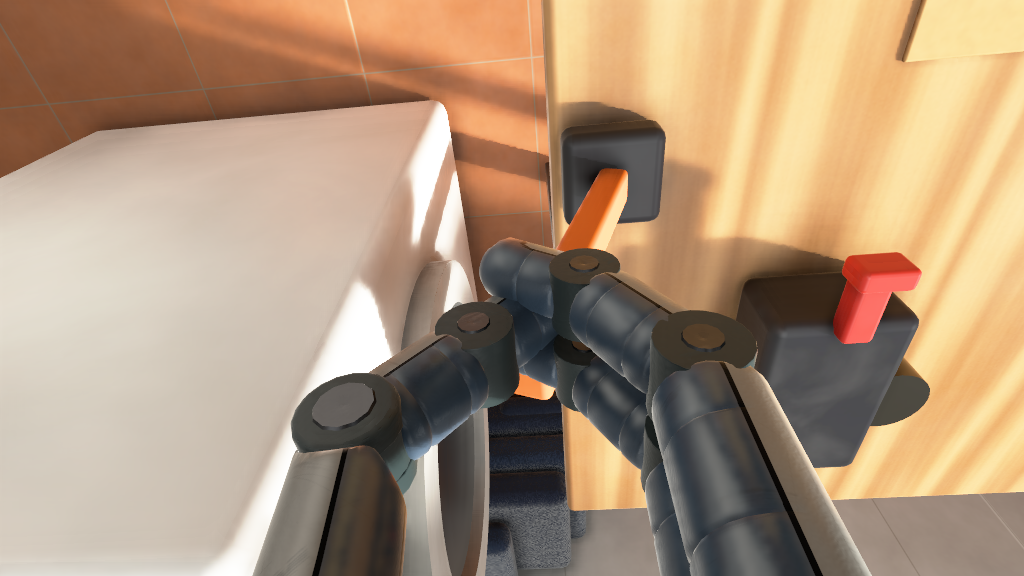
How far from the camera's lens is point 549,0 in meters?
0.225

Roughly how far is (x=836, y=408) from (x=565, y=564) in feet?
4.138

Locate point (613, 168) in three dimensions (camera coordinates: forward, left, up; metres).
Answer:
(0.246, -0.049, 0.058)

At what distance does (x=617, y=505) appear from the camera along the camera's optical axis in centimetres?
45.3

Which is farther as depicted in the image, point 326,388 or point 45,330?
point 45,330

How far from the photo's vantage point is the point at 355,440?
2.96 inches

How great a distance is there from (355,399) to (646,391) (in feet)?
0.154

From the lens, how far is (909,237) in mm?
292

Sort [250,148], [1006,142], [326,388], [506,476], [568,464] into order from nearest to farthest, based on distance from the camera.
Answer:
[326,388] < [1006,142] < [568,464] < [250,148] < [506,476]

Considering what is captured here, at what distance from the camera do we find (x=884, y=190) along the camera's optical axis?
27.5cm

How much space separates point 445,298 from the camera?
637 millimetres

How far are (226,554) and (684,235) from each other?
295mm

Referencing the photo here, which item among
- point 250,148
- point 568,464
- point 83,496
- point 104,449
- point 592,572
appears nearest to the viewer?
point 83,496

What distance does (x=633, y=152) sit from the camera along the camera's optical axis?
0.241 metres

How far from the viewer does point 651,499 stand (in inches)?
3.16

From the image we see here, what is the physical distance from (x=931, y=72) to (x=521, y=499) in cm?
114.8

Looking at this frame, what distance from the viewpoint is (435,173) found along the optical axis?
77.4 centimetres

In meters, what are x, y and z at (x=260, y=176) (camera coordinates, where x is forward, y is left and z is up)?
(0.672, 0.334, 0.148)

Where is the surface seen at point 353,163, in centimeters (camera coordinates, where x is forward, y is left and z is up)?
(68.0, 21.3, 16.7)

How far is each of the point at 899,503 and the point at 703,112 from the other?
1719mm

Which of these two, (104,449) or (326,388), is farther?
(104,449)

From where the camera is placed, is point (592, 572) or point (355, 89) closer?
point (355, 89)

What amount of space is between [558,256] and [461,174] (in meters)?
0.947
